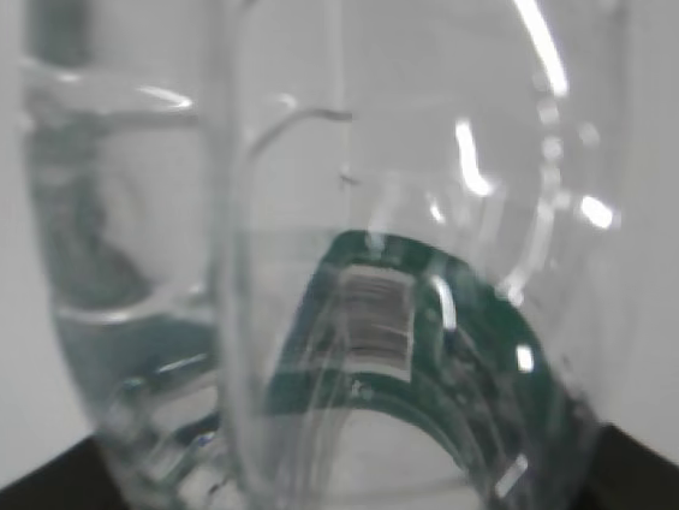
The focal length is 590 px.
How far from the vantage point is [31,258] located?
12.73 inches

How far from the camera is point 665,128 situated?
0.277 meters

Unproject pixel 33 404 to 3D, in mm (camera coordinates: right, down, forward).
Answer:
(-166, 81, 330)

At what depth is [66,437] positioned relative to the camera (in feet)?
1.197

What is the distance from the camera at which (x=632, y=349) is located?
287mm

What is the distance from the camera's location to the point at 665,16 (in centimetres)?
27.2

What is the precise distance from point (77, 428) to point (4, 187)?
0.162m

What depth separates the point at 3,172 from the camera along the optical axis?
0.297 m

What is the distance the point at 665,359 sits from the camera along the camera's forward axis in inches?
10.91

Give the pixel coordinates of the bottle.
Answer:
(364,147)

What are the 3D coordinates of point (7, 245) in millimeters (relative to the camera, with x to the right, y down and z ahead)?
(-166, -5, 302)

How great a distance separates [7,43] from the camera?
0.971 ft

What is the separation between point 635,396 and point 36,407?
0.311m
